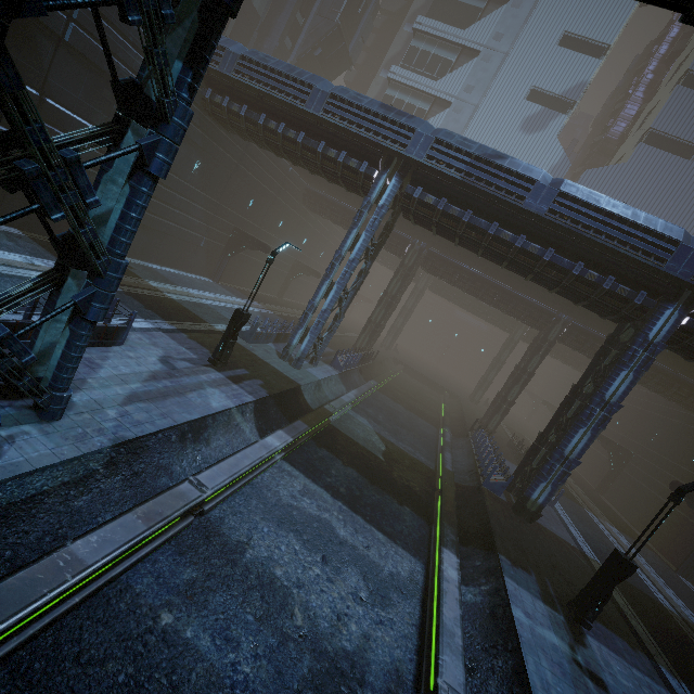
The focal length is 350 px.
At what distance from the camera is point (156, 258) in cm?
2416

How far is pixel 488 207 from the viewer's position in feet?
52.4

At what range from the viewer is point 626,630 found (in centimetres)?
1165

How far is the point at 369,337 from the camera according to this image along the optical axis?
109 feet

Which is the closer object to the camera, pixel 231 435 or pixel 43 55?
pixel 231 435

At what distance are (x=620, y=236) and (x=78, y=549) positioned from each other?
19501 millimetres

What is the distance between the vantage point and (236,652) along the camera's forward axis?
6102 millimetres

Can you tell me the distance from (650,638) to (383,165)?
2181 cm

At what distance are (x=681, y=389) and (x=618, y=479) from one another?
35.4 ft

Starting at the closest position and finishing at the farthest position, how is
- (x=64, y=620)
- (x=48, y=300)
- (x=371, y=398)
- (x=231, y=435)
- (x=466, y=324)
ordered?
1. (x=64, y=620)
2. (x=48, y=300)
3. (x=231, y=435)
4. (x=371, y=398)
5. (x=466, y=324)

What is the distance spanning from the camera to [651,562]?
2075 centimetres

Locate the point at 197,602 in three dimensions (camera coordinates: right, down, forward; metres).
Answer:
(-2.80, 4.80, 6.52)

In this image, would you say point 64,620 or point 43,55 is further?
point 43,55

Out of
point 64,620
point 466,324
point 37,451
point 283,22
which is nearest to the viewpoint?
point 64,620

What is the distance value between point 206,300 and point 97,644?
19.5 meters

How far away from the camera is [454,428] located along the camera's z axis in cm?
2991

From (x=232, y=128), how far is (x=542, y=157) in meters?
33.8

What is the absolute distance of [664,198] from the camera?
34.9 m

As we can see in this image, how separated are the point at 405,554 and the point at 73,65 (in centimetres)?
2371

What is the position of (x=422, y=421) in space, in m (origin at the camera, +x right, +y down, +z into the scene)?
(6.02, 5.93, 27.72)

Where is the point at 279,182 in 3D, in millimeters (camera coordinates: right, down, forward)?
(-6030, -14617, 30875)

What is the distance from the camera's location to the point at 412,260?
31.9m

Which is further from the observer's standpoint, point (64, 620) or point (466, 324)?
point (466, 324)
